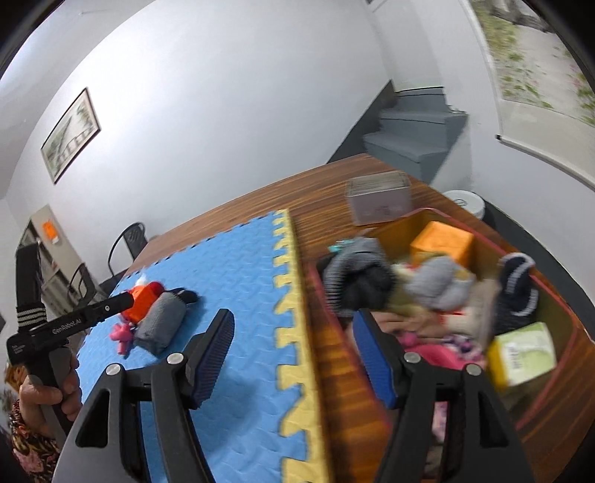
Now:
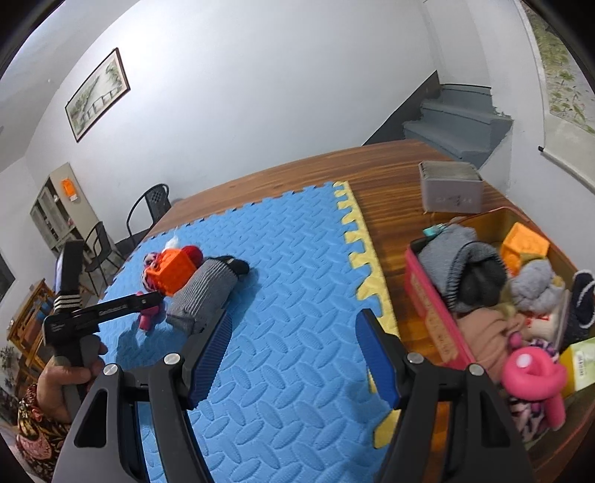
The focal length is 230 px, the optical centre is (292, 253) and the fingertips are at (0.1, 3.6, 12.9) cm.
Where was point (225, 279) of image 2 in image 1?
[177, 307]
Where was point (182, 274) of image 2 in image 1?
[147, 306]
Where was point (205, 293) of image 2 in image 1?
[160, 319]
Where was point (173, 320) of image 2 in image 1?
[140, 342]
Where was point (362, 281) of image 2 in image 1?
[281, 299]
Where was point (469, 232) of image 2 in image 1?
[369, 242]
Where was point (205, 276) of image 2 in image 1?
[160, 305]
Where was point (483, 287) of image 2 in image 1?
[366, 292]
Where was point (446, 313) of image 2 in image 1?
[336, 320]
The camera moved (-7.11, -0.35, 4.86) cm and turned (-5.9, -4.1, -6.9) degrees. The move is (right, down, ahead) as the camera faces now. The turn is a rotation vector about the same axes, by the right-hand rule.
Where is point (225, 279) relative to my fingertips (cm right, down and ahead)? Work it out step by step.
Same point in image 1: (177, 307)
Lens distortion: too large to triangulate
Depth by eye ≈ 25.0 cm
Right of the camera ≈ -7.5 cm
Down from the camera ≈ 2.9 cm
Offset = (right, down, depth) − fingertips = (-7.5, 2.9, 25.0) − (0.1, 3.6, 12.9) = (-7.6, -0.7, 12.1) cm
If I closed now, would that point be between the fingertips? no
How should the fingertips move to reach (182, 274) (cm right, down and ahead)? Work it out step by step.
Same point in image 1: (147, 306)
Lens distortion: too large to triangulate
Depth by eye ≈ 29.9 cm
Right of the camera ≈ -15.6 cm
Down from the camera ≈ 2.9 cm
Offset = (right, down, depth) − fingertips = (-15.6, 2.9, 29.9) − (0.1, 3.6, 12.9) = (-15.7, -0.7, 17.0) cm
If I closed now, would that point be between the fingertips? no
